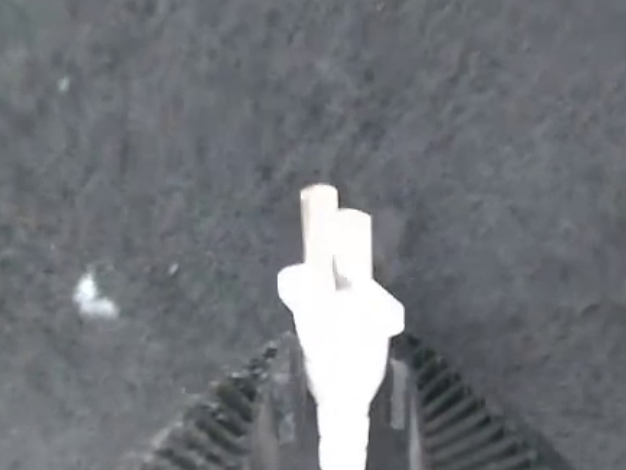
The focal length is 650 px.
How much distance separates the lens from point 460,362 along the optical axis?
0.121m

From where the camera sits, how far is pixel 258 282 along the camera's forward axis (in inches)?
4.63

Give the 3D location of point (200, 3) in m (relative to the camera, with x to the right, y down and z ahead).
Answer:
(-0.017, -0.035, 0.104)

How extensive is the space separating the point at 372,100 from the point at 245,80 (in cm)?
2.0

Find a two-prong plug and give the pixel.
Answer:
[339, 323]

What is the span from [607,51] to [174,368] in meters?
0.093

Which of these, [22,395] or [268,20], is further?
[22,395]

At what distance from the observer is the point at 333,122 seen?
0.355 ft

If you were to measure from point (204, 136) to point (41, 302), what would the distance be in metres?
0.043

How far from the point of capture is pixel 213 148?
11.0cm

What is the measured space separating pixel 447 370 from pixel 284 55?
5.8 centimetres

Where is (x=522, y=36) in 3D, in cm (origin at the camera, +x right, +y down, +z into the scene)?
(3.3, -3.1, 10.3)

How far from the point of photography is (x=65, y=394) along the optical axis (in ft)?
0.415

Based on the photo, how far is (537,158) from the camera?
0.109m

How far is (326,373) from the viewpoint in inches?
4.48

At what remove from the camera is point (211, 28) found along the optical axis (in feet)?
0.343

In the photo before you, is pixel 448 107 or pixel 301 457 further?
pixel 301 457
